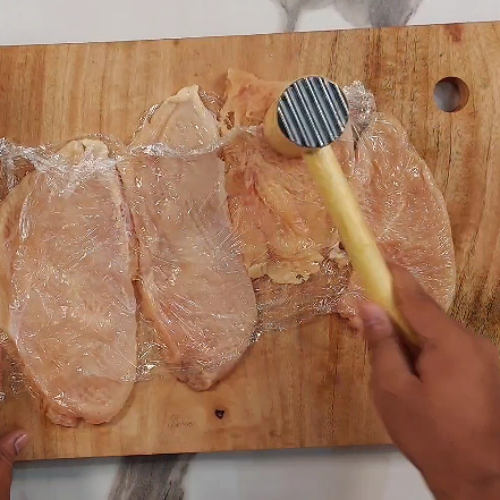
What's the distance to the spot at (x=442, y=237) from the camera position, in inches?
23.5 inches.
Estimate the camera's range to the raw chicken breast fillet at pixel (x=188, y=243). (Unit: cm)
59.6 centimeters or so.
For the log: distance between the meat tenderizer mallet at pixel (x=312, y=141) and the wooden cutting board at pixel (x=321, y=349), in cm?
I get 16.1 centimeters.
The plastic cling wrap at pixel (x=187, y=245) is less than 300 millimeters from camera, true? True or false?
False
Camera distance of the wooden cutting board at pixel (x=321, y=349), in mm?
The depth is 611 millimeters.
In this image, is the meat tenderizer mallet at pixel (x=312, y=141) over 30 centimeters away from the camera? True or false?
True
